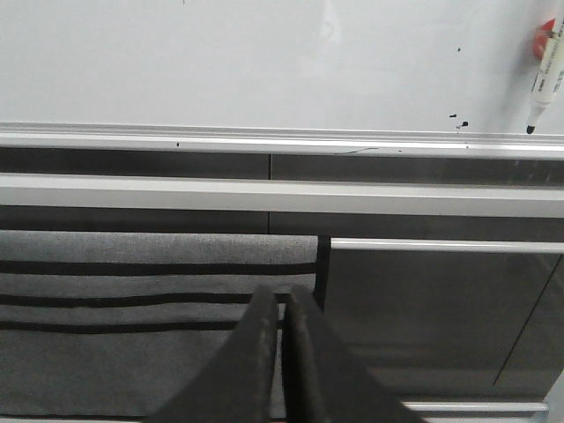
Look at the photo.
- Sideways move to line up with the magnet near (537, 45), please.
- right 166mm
- how far is the marker near (545, 84) off the gripper centerline, left or right?
- right 171mm
- The marker near (545, 84): how far in front of the fingers, along the direction the hand points?
- about 187mm
